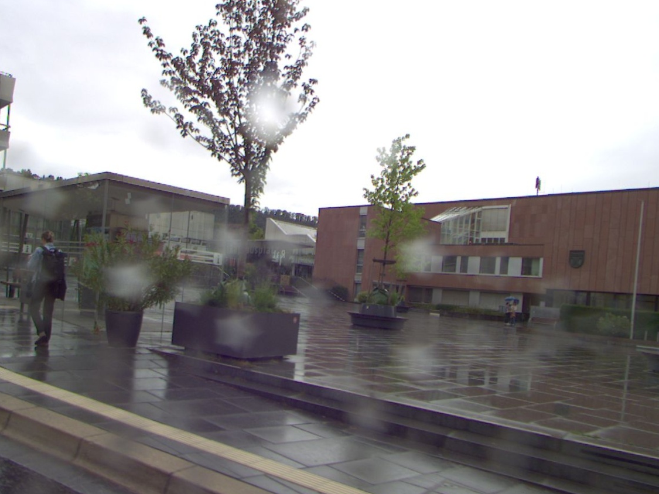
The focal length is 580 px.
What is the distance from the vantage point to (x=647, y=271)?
40013 millimetres

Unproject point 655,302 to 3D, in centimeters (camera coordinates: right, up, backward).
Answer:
(2563, -436, -4918)

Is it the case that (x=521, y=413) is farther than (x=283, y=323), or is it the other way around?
(x=283, y=323)

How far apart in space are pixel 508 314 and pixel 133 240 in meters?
39.4

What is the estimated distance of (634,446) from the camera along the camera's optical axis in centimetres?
597

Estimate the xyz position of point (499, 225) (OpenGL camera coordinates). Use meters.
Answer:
(18.92, 2.29, -68.54)

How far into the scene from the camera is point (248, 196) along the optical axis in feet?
31.0

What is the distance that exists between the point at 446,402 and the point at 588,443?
1.68 metres

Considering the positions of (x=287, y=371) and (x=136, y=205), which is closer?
(x=287, y=371)

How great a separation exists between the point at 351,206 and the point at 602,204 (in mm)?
24571

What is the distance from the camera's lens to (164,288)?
9.30 metres

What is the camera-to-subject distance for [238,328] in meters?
8.47

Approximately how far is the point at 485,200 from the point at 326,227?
20.2 meters

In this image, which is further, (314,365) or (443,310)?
(443,310)

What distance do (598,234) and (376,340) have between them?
27199 mm

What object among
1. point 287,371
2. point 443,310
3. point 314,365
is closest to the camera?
point 287,371

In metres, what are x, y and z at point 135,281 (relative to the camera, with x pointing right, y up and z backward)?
(-2.95, -0.50, -8.52)

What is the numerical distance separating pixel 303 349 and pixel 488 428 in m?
5.75

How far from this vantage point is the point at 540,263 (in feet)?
177

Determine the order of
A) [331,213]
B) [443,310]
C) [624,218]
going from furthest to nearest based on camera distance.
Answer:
1. [331,213]
2. [443,310]
3. [624,218]

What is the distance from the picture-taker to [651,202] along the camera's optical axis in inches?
1592

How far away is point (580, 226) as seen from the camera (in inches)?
1697

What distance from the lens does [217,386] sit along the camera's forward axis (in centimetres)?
749
